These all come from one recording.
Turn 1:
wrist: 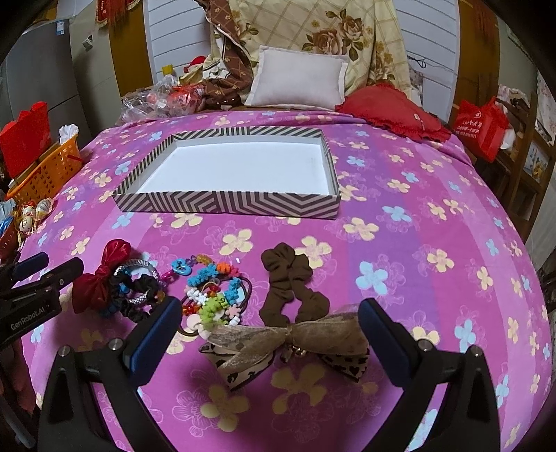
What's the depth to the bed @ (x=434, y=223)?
9.6 inches
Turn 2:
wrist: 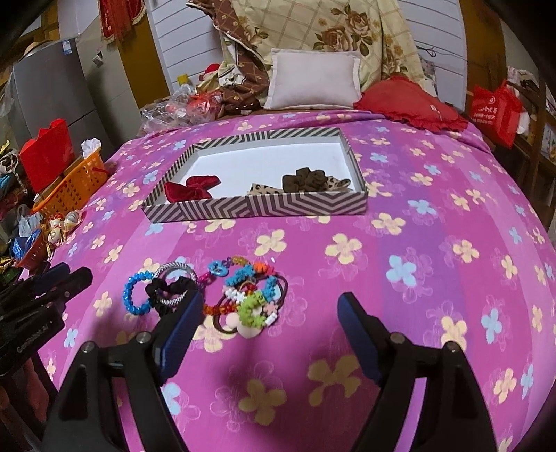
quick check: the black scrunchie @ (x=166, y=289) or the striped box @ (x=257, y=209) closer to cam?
The black scrunchie
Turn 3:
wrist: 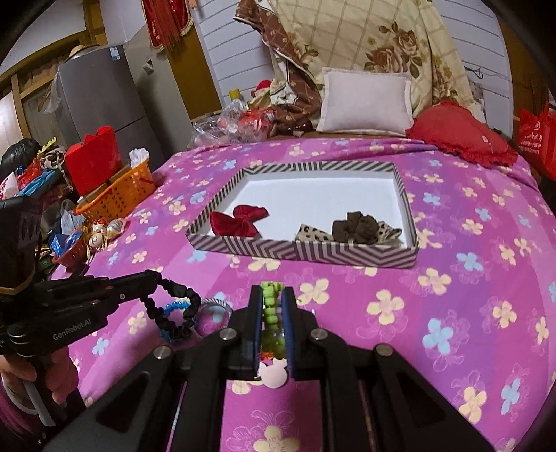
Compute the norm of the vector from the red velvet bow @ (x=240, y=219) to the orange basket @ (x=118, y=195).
19.6 inches
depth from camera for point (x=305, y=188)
15.7 inches
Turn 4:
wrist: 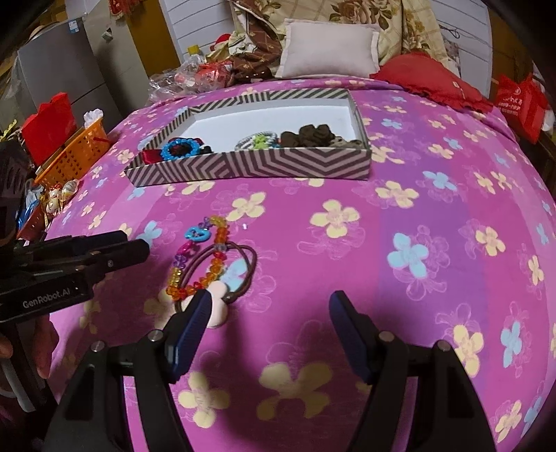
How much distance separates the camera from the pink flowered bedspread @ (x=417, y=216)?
6.2 inches
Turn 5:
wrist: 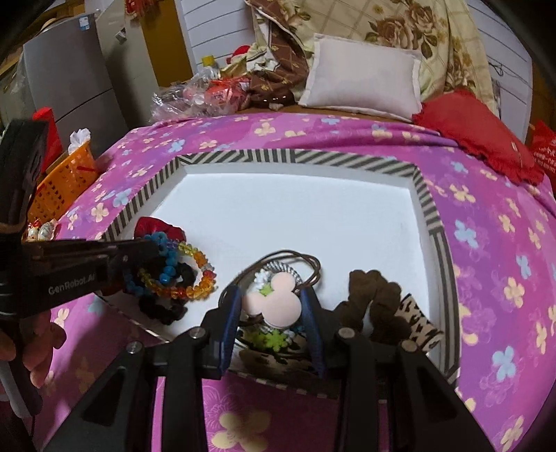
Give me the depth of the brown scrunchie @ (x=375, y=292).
4.6 inches
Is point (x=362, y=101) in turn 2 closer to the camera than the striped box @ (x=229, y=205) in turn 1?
No
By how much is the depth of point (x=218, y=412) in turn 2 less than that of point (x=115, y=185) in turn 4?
7.5 inches
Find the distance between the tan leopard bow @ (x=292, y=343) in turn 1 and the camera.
5.5 inches
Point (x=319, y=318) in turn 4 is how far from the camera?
5.0 inches
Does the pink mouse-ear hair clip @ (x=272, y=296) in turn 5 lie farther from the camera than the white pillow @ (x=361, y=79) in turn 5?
No
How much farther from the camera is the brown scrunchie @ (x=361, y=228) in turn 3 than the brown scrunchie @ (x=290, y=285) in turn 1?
1.9 inches
